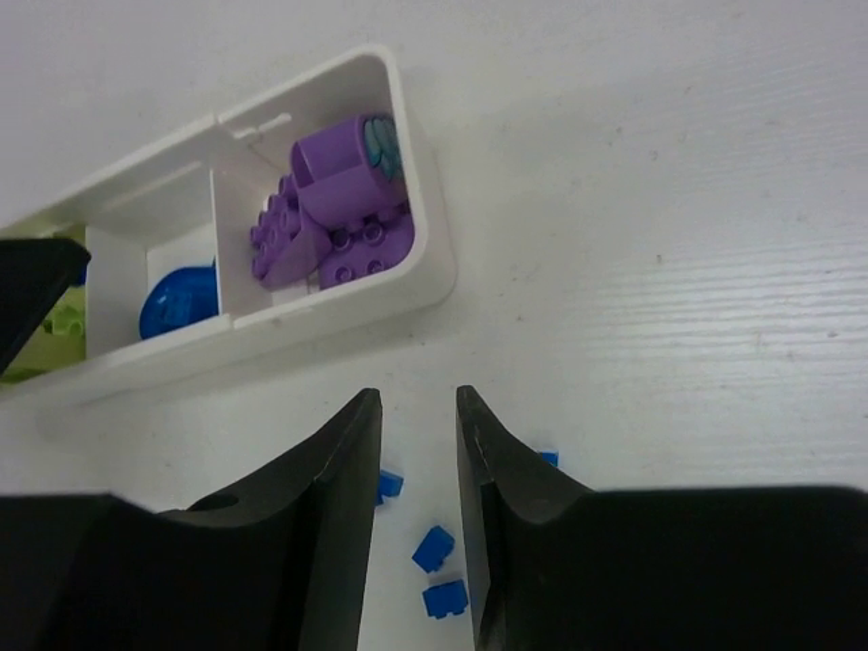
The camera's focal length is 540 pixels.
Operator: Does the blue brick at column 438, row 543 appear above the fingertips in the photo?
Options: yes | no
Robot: no
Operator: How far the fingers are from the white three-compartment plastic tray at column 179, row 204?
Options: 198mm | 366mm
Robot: 198mm
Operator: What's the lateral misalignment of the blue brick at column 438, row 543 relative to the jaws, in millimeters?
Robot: 6mm right.
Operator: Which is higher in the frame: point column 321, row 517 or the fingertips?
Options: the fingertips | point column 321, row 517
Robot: the fingertips
